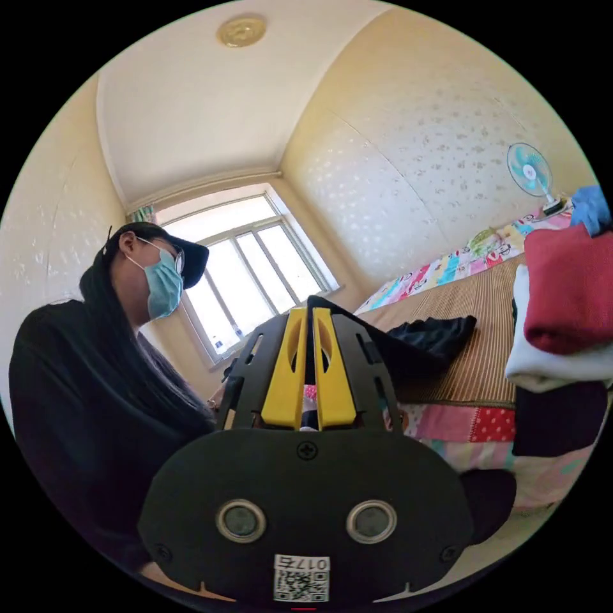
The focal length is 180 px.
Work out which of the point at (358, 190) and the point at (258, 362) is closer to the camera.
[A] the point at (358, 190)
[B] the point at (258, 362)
[B]
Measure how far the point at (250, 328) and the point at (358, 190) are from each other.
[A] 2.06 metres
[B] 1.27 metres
[A]
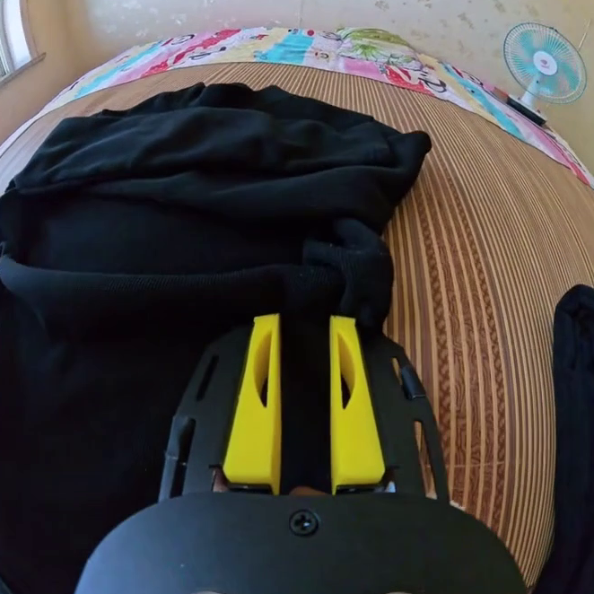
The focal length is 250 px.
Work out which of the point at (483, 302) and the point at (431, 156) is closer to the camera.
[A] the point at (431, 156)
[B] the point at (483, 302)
[B]
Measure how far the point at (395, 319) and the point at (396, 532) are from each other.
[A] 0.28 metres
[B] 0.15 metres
[B]
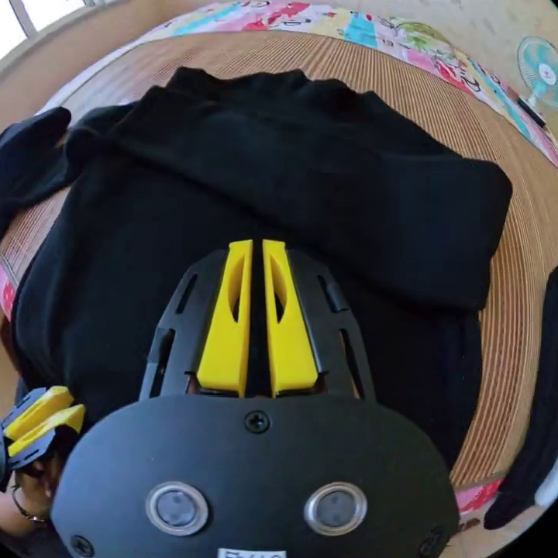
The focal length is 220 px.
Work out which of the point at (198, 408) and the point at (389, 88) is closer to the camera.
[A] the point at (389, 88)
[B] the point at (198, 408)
[B]
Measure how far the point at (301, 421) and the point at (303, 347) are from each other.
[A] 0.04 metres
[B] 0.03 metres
[B]
